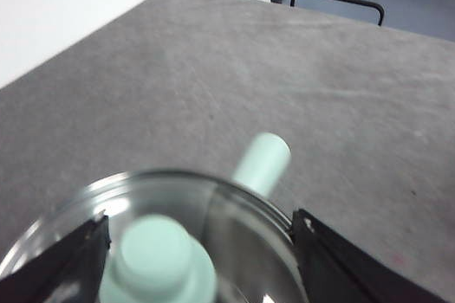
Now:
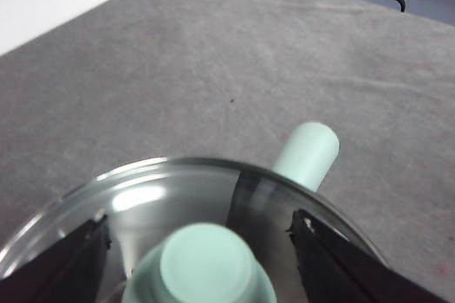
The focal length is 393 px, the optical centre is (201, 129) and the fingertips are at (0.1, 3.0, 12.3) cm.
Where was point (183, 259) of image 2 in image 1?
[138, 243]
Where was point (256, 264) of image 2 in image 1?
[196, 246]
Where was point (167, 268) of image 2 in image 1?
[126, 250]
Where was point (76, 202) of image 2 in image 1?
[70, 209]
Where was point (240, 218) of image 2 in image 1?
[206, 220]
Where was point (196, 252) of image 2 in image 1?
[147, 237]
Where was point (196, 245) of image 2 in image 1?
[147, 232]
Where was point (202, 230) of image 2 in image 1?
[153, 222]
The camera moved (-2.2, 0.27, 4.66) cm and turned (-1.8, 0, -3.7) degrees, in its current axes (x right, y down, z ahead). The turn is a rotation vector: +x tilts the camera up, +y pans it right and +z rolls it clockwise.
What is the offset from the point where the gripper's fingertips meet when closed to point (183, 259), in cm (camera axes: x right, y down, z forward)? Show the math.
Match in image 1: (138, 243)
Lens distortion: small
Without the rotation = (138, 243) rotated by (1.8, 0, 3.7) degrees = (132, 225)
Disparity in x = 132 - 183 = -51 px
Pixels from centre = 132 - 201 = -69 px
Depth = (focal length * move right - pixels from centre * move ahead) / disparity = (393 * (-2.2) - (-69) * 4.66) / (-51) = (-864.6 - (-321.54)) / (-51) = -543.06 / (-51) = 10.6 cm
Right of the camera = (x - centre x) * depth / focal length = (183 - 201) * 10.6 / 393 = -0.5 cm
Down from the camera = (y - centre y) * depth / focal length = (259 - 129) * 10.6 / 393 = 3.5 cm
From the fingertips = (right, down, depth) - fingertips = (-0.5, 3.5, 10.6) - (0.1, 3.0, 12.3) = (-0.6, 0.5, -1.7) cm
Between the fingers? yes
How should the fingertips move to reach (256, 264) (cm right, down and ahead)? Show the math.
Match in image 1: (196, 246)
Lens distortion: small
Without the rotation = (196, 246) rotated by (1.8, 0, 3.7) degrees = (189, 232)
Disparity in x = 189 - 256 = -67 px
Pixels from centre = 189 - 201 = -12 px
Depth = (focal length * move right - pixels from centre * move ahead) / disparity = (393 * (-2.2) - (-12) * 4.66) / (-67) = (-864.6 - (-55.92)) / (-67) = -808.68 / (-67) = 12.1 cm
Right of the camera = (x - centre x) * depth / focal length = (256 - 201) * 12.1 / 393 = 1.7 cm
Down from the camera = (y - centre y) * depth / focal length = (264 - 129) * 12.1 / 393 = 4.2 cm
From the fingertips = (right, down, depth) - fingertips = (1.7, 4.2, 12.1) - (0.1, 3.0, 12.3) = (1.6, 1.2, -0.2) cm
Between the fingers? maybe
